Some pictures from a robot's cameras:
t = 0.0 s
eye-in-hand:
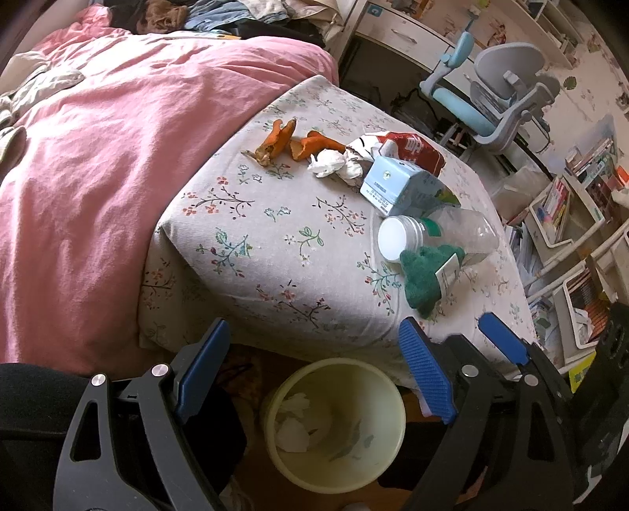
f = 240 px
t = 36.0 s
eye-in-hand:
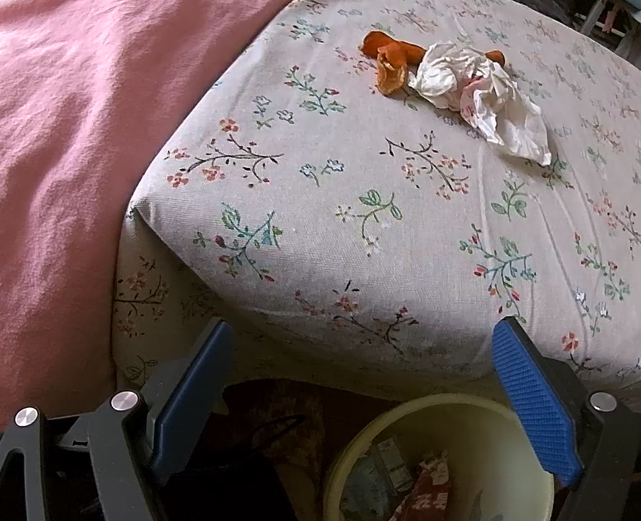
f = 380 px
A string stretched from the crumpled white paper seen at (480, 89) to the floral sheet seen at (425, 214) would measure 107 millimetres.
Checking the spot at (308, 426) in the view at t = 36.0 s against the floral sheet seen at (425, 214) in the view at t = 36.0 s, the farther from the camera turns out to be the spot at (308, 426) in the view at t = 36.0 s.
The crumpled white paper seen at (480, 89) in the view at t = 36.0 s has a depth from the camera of 219 millimetres.
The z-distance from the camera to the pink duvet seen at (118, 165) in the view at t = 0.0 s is 148 millimetres.
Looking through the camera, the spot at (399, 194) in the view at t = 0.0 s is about 189 millimetres away.
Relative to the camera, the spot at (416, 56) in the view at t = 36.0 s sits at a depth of 243 millimetres.
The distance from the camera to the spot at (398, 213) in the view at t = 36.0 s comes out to 186 millimetres.
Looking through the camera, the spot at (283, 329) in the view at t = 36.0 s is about 209 millimetres away.
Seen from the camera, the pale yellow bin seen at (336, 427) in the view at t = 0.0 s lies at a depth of 449 millimetres.
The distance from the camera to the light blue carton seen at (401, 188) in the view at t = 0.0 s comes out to 186 millimetres.
